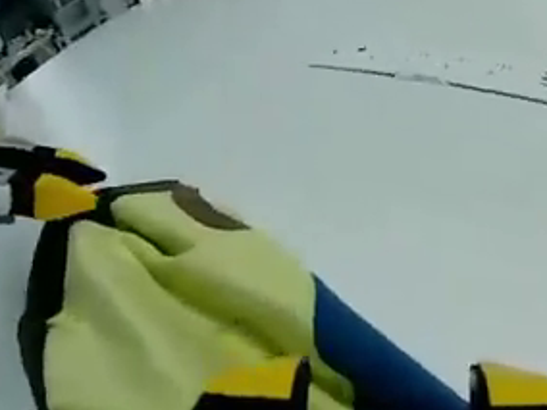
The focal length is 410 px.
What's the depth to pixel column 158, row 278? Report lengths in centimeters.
21.6cm from the camera.
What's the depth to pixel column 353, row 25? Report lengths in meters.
Close to 0.477m.
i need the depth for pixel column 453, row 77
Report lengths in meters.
Roughly 0.309m from the viewpoint.
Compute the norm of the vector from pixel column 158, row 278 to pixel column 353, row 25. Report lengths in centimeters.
They're about 40.8cm apart.
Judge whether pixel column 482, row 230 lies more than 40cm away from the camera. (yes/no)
no
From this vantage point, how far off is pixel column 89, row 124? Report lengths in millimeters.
Around 550mm.
